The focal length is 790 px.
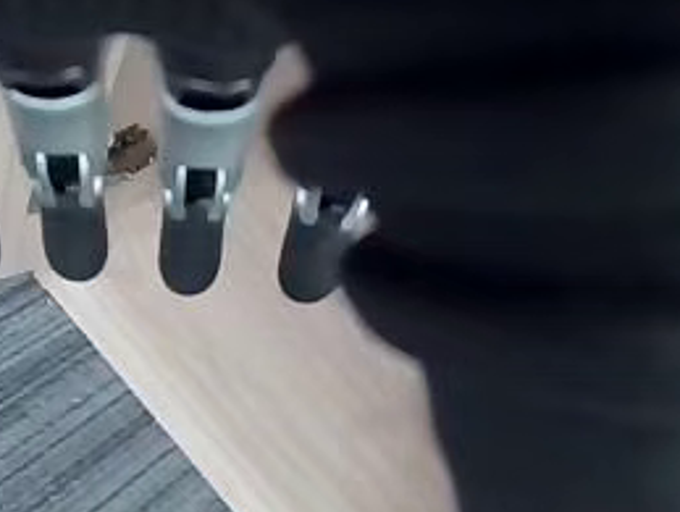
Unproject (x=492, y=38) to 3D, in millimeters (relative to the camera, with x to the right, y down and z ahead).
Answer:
(8, -11, 49)

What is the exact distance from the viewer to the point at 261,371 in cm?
63.7

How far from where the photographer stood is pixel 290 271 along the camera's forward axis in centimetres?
14.7

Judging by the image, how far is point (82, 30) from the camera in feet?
0.233

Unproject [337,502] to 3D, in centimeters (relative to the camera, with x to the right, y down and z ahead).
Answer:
(0.0, 19.2, 61.0)

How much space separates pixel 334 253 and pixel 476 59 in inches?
3.13

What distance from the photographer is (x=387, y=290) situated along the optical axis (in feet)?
0.200

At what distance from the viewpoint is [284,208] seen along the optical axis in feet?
2.410

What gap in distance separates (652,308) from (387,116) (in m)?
0.020

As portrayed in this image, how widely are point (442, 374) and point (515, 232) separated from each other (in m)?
0.011

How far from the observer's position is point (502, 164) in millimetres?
52

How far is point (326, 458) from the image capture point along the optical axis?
0.626 meters

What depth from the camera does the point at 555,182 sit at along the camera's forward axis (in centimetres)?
5.1

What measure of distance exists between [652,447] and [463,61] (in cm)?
2.5

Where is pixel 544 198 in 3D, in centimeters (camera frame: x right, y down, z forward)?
(1.2, -0.3, 5.2)

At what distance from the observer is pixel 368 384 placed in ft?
2.244

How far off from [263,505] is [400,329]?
0.572m
